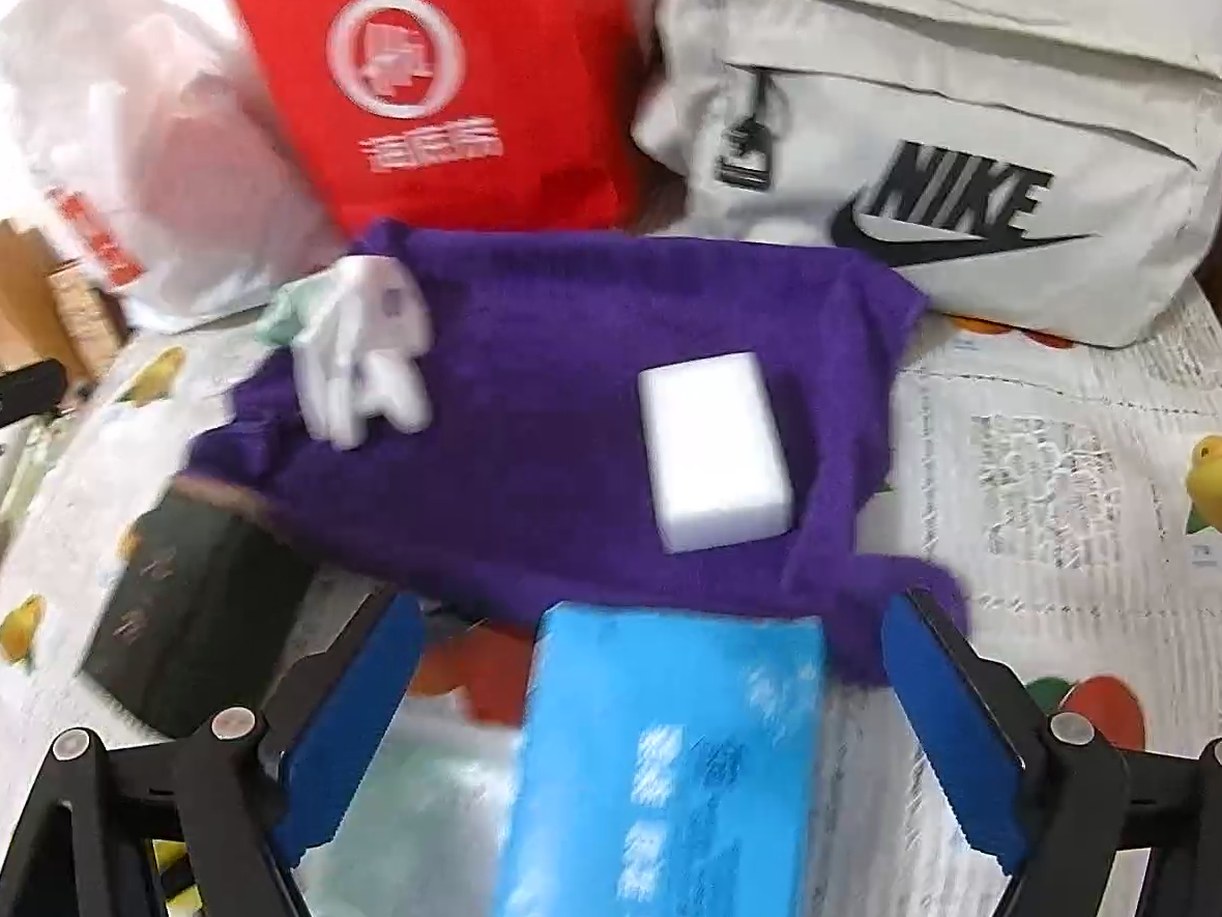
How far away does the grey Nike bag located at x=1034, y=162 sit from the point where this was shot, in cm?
25.1 centimeters

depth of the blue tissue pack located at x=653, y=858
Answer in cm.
14.1 centimeters

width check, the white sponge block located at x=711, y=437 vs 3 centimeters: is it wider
Yes

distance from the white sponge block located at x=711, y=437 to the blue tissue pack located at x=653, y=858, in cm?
16.2 centimeters

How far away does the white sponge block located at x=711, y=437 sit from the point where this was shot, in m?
0.258 meters

